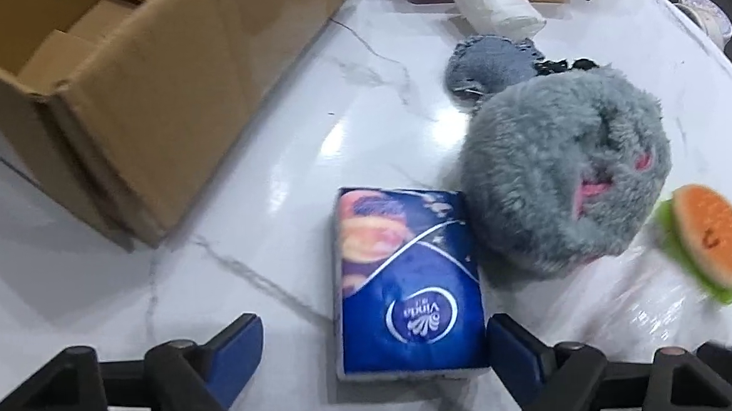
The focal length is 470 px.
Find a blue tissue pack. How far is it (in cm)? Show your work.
Position in the image: (409, 287)
Edges: (336, 285), (479, 278)
Span in pixels = √((479 - 336)² + (285 - 278)²) = 143 px
Physical span ≈ 4.7 cm
Distance = focal length × physical span / span in pixels = 470 × 4.7 / 143 = 15.4 cm
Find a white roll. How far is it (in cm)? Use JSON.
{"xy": [497, 3], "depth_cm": 23.8}
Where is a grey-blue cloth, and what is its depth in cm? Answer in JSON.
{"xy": [490, 65], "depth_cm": 22.7}
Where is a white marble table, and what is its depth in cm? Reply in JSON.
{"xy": [268, 181], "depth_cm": 20.1}
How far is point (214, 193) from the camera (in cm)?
19.4
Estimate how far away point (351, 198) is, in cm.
16.4
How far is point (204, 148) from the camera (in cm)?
16.5
